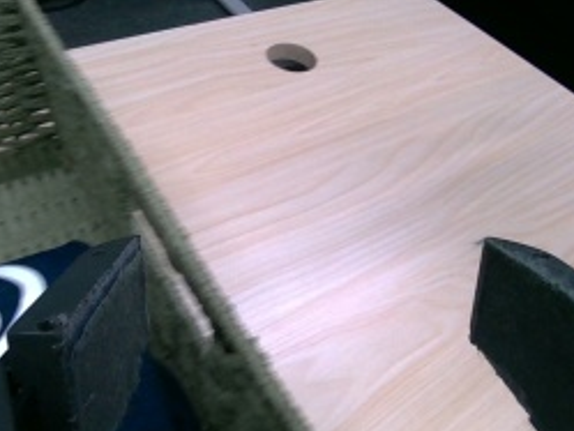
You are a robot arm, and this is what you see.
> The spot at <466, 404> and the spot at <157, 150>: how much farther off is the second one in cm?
approximately 8.8 centimeters
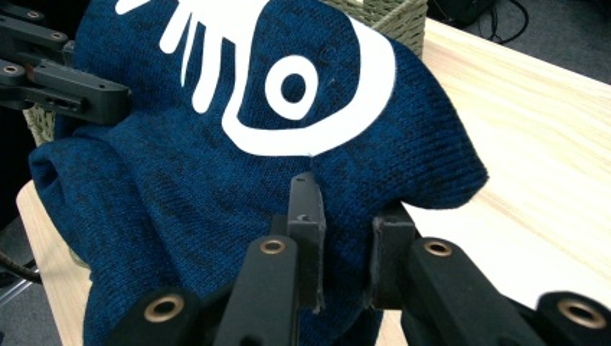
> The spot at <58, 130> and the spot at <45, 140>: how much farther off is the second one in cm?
approximately 15.0 centimeters
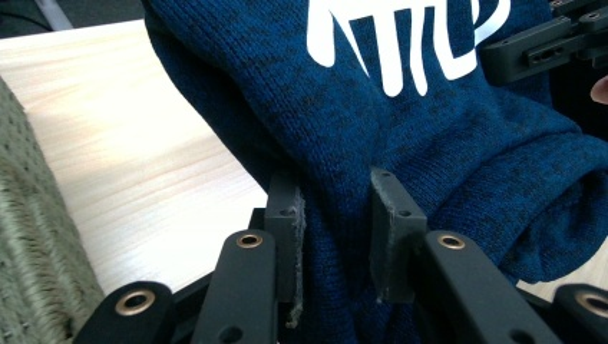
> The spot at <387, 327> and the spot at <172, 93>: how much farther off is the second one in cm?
approximately 24.4 centimeters
